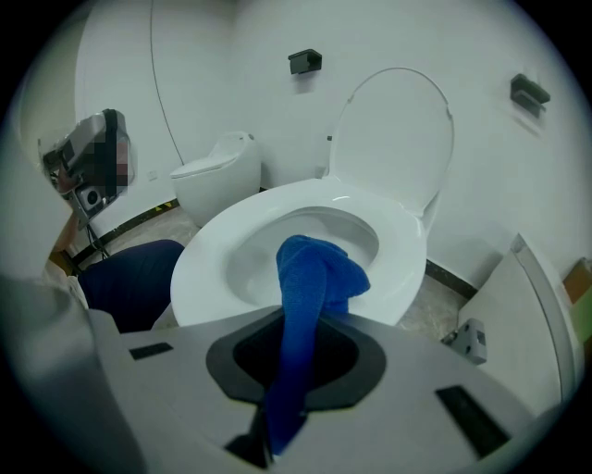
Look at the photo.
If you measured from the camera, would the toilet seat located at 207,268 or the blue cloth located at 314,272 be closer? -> The blue cloth.
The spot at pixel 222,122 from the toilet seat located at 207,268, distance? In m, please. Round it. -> 1.66 m.
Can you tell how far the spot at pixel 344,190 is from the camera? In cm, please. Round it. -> 38 cm.
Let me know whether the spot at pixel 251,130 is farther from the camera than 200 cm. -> No.
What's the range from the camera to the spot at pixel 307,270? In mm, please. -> 89 mm.
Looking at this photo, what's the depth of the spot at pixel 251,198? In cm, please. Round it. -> 29 cm.
